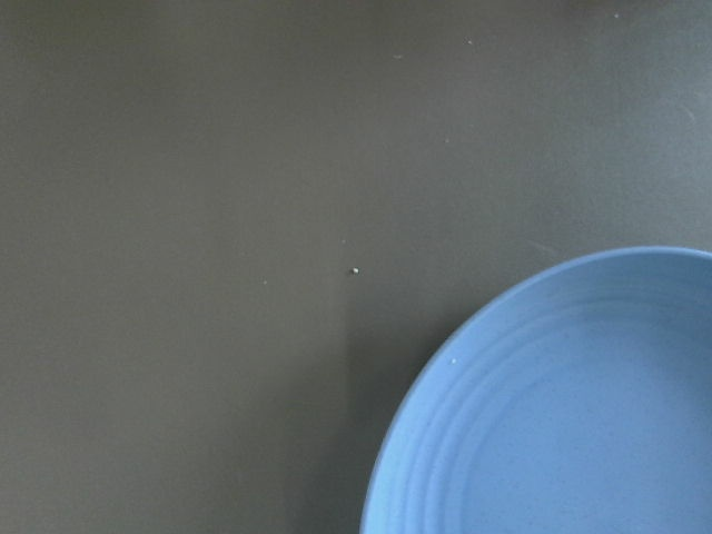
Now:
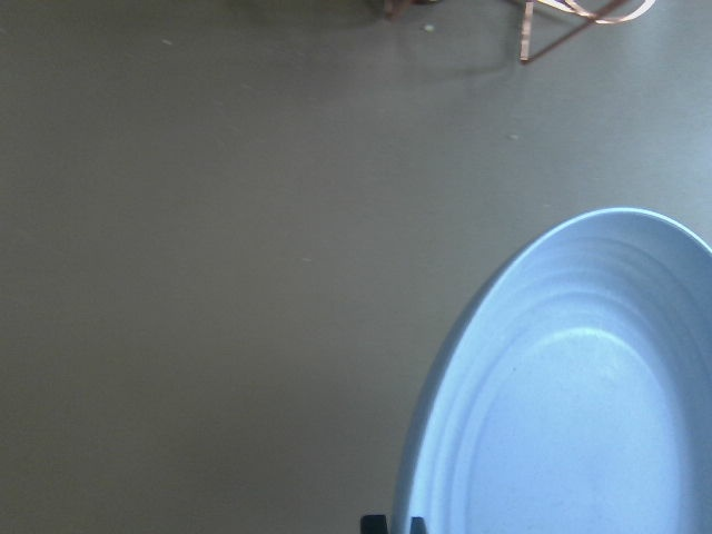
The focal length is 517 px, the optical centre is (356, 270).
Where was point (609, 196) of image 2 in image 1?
out of view
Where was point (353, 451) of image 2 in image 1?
out of view
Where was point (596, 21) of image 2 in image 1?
out of view
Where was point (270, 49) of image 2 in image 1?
out of view
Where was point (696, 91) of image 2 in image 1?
out of view
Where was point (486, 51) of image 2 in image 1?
out of view
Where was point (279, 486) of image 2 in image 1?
out of view
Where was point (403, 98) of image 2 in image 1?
out of view
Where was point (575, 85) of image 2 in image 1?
out of view
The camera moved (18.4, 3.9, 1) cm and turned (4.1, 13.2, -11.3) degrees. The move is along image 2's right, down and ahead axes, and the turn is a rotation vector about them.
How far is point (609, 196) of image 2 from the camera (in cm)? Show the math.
Same point in image 1: out of view, so can't triangulate
Estimated depth ≈ 34.9 cm
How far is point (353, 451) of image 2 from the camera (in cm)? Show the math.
Same point in image 1: out of view, so can't triangulate
Estimated depth ≈ 27.5 cm
